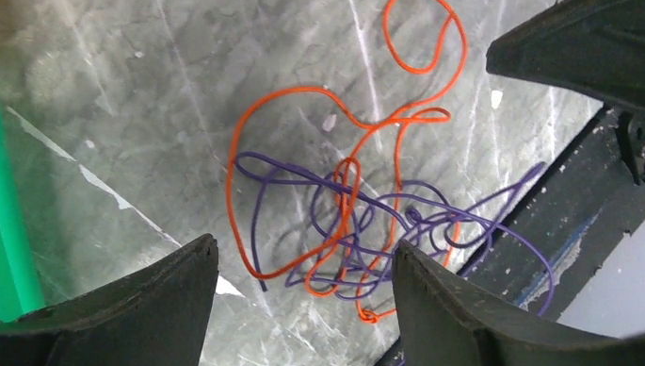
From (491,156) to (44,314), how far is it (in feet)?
0.753

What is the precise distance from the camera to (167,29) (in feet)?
0.484

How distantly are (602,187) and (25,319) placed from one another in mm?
348

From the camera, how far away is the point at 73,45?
13.6 cm

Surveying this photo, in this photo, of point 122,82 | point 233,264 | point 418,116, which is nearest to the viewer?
point 122,82

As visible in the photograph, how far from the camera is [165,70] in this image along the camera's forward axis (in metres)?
0.151

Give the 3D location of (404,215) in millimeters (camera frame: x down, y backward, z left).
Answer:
(18, -222, -45)

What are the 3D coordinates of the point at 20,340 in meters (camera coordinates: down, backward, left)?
(0.020, -0.050, 0.038)

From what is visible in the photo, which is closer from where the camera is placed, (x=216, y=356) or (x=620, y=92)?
(x=620, y=92)

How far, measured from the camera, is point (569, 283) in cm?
31.3

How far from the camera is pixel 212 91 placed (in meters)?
0.160

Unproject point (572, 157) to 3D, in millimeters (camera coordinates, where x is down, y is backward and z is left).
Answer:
(-18, -278, -171)

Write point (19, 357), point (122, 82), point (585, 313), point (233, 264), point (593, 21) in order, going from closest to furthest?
point (19, 357)
point (593, 21)
point (122, 82)
point (233, 264)
point (585, 313)

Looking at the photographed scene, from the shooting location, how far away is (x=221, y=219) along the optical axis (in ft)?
0.573

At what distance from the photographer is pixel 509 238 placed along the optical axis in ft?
0.880

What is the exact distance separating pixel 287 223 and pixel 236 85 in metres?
0.066

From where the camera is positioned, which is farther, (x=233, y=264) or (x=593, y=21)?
(x=233, y=264)

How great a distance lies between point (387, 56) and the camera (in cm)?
19.2

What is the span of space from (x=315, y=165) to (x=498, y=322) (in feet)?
0.409

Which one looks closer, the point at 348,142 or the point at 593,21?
the point at 593,21

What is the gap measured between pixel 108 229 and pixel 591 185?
31.3cm

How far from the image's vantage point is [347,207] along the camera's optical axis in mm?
198

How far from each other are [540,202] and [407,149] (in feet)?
0.409
